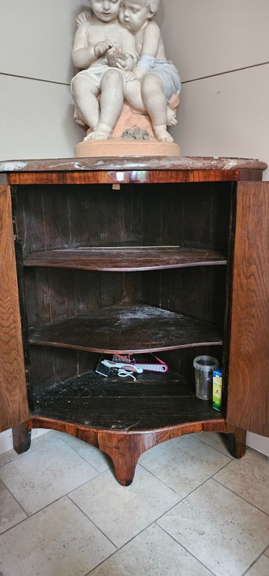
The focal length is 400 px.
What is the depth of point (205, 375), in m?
1.614
